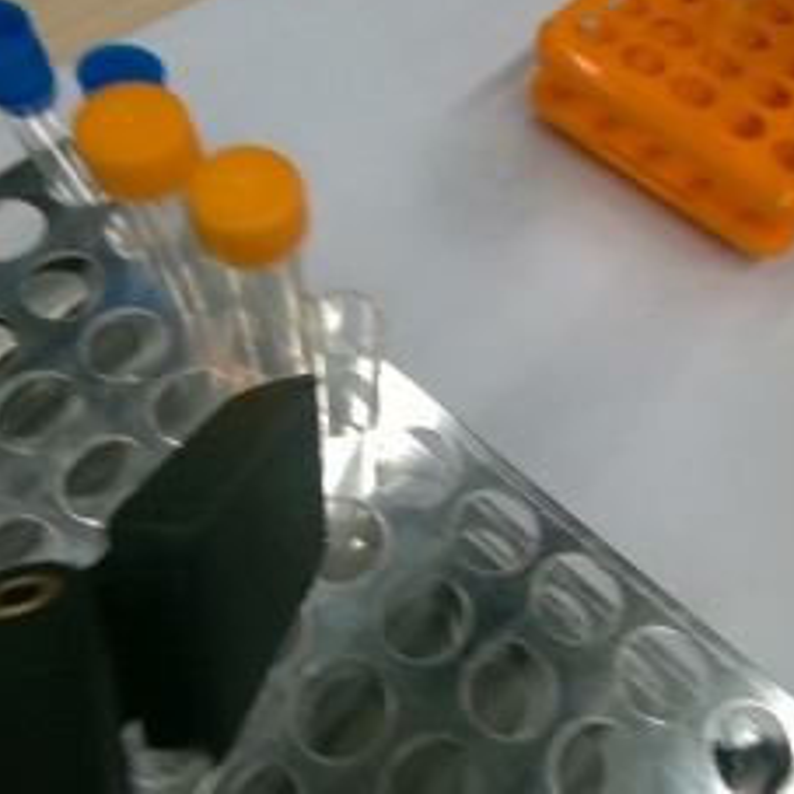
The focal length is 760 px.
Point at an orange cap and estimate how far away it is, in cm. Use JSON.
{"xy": [138, 141], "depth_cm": 13.7}
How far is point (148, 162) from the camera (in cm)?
13.7
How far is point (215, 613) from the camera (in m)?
0.07
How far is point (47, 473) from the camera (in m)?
0.16
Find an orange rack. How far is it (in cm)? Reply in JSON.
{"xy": [736, 99], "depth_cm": 28.2}
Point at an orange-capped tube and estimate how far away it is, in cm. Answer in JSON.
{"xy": [246, 187], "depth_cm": 13.5}
